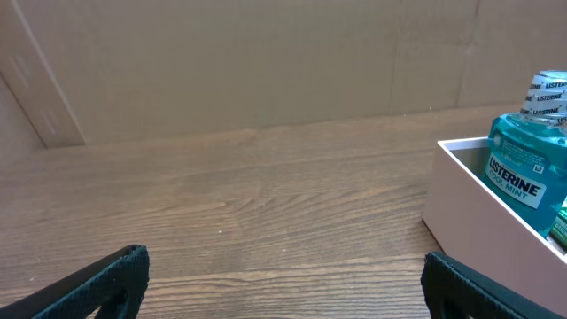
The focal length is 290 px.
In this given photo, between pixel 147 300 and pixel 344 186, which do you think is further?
pixel 344 186

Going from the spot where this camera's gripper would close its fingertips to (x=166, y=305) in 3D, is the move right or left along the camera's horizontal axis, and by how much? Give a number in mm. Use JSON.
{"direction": "left", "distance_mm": 111}

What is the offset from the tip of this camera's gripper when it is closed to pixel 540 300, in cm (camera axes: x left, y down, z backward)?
(-15.5, 5.1, -7.6)

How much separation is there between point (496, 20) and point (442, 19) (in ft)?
0.338

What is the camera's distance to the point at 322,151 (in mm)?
504

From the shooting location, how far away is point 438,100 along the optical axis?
60.1 centimetres

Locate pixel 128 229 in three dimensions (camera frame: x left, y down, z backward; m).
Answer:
(0.202, 0.090, -0.369)

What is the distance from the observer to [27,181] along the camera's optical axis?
50.7cm

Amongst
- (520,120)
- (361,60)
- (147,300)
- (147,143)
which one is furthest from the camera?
(147,143)

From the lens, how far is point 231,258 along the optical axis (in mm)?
314

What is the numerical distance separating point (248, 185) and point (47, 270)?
0.256 metres

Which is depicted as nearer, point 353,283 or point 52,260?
point 353,283

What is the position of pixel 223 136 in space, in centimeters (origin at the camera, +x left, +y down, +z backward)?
(12.5, -5.0, -59.4)

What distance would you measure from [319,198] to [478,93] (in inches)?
18.03

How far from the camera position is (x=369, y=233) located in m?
0.327

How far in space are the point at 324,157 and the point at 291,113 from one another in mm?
158

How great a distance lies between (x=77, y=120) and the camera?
59.2cm

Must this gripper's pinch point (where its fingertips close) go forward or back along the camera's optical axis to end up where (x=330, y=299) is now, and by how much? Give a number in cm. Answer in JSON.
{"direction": "forward", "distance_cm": 16.6}

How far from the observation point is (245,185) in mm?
433

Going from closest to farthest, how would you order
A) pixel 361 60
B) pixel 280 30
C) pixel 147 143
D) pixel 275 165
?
pixel 275 165 < pixel 280 30 < pixel 361 60 < pixel 147 143

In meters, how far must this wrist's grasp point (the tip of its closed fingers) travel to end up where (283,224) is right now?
0.261

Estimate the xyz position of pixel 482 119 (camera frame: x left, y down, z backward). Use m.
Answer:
(-0.384, -0.080, -0.553)

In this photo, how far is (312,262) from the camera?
0.983 feet

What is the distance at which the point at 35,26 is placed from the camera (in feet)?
1.627

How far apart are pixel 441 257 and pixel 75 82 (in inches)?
26.41

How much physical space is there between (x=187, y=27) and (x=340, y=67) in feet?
0.956

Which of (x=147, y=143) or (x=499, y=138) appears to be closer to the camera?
(x=499, y=138)
